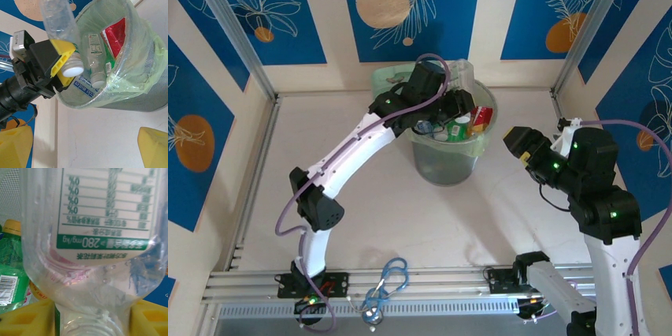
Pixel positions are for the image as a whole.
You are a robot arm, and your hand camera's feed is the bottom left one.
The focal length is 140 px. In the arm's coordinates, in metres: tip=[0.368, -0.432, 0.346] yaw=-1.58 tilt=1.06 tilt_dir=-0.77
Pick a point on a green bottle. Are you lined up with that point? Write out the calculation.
Green bottle: at (0, 270)
Going straight down, the gripper lands at: (20, 296)
Error right in the picture ≈ -0.026 m
Error up in the picture ≈ 0.029 m
Picture right, in the arm's axes = (cos(yaw), sin(yaw)) = (cos(-1.58), sin(-1.58)) = (-0.009, -1.000)
Picture up, in the arm's axes = (-sin(yaw), cos(yaw)) = (1.000, -0.009)
Move = error right · picture right + error up · picture up = -0.026 · (-0.009, -1.000) + 0.029 · (1.000, -0.009) = (0.029, 0.026) m
Target = tip + move = (0.368, -0.432) + (0.029, 0.026) = (0.397, -0.406) m
Distance to move = √(0.029² + 0.026²) = 0.039 m
Lined up (within 0.02 m)? 0.039 ≥ 0.02, so no
